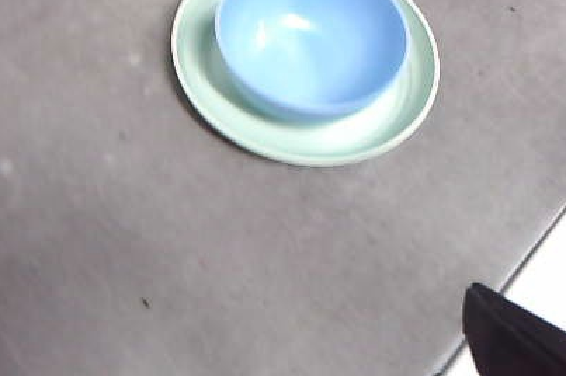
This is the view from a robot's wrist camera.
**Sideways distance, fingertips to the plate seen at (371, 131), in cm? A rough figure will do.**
right by 10 cm

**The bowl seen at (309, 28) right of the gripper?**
yes

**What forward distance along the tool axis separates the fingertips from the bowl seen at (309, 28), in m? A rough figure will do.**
0.39 m

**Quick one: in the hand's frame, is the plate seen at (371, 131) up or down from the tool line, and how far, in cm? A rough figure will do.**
down by 8 cm

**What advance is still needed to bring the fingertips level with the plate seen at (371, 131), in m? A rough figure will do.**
0.34 m

